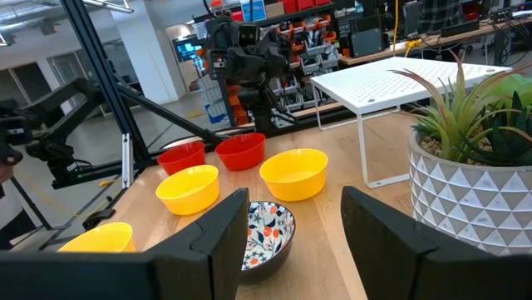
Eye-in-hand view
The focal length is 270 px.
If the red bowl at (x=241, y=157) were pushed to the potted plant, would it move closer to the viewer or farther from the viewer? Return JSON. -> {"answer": "closer"}
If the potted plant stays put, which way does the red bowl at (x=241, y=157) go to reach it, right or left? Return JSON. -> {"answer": "right"}
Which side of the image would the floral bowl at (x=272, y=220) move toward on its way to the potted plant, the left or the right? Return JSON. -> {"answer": "right"}
